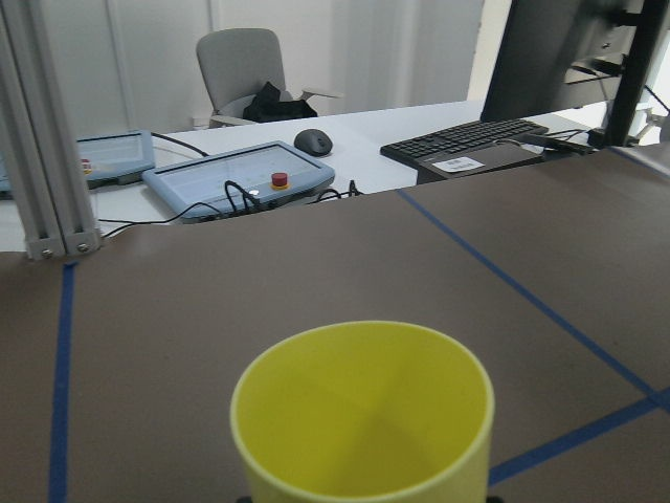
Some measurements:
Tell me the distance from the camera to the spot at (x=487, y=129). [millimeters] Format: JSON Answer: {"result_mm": 1162}
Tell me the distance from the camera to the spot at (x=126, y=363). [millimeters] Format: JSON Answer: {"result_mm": 380}
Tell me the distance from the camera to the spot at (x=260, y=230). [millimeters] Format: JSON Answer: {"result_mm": 564}
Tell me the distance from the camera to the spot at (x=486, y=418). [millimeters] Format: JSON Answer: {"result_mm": 129}
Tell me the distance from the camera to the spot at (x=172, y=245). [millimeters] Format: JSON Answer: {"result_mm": 531}
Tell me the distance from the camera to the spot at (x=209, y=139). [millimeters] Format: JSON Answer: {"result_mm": 1124}
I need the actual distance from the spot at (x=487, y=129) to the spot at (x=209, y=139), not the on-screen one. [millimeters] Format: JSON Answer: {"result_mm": 655}
